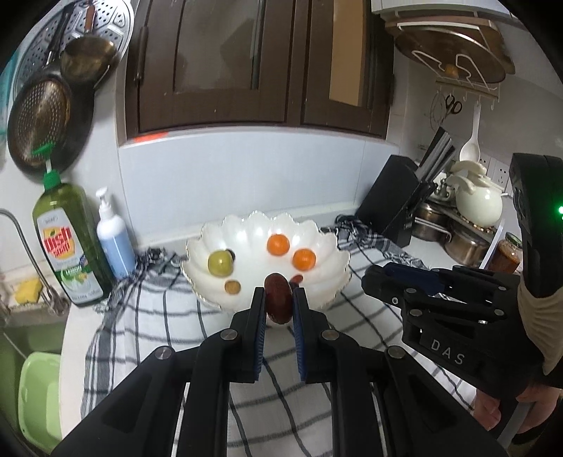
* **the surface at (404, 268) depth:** 6.1 in
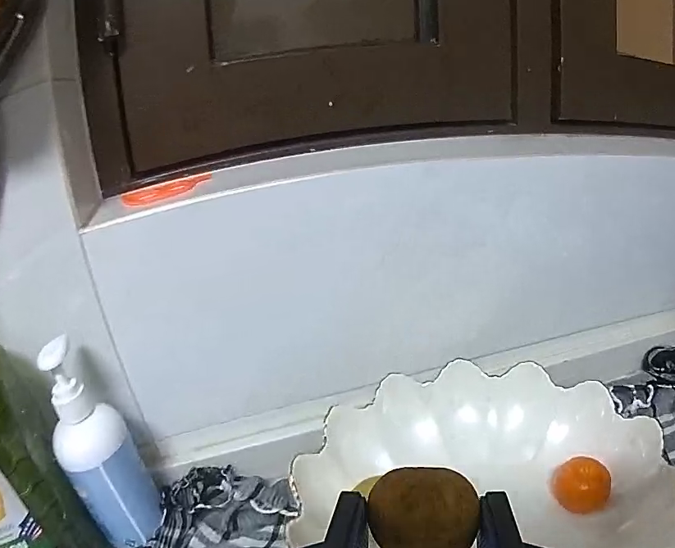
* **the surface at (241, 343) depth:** 15.3 in
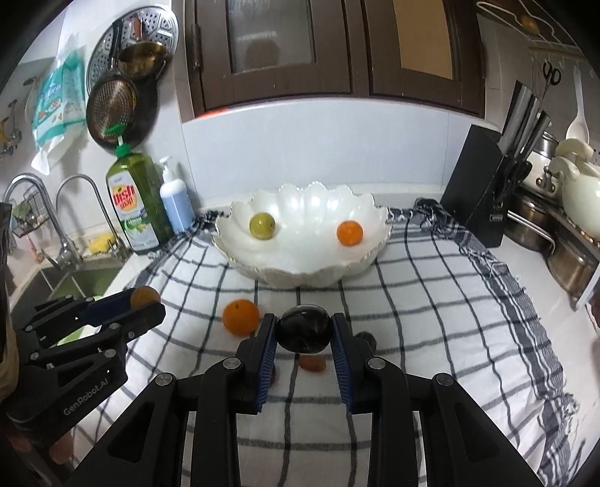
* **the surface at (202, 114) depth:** 16.9 in
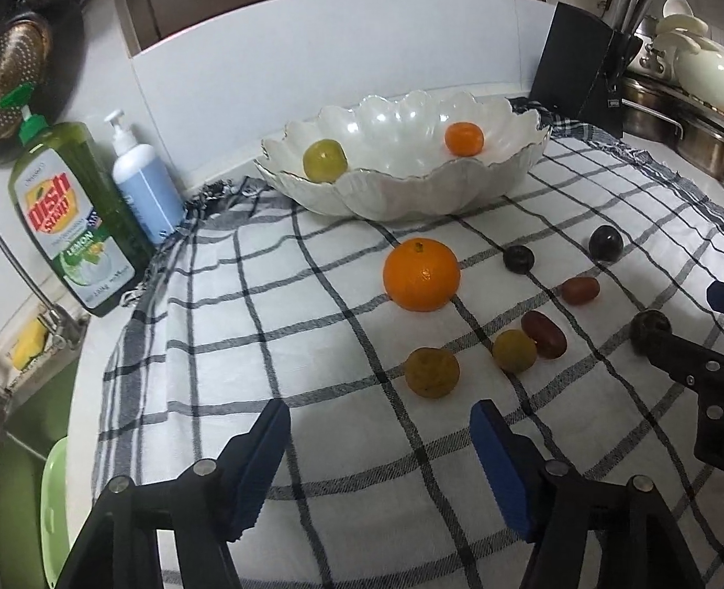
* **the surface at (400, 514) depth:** 4.6 in
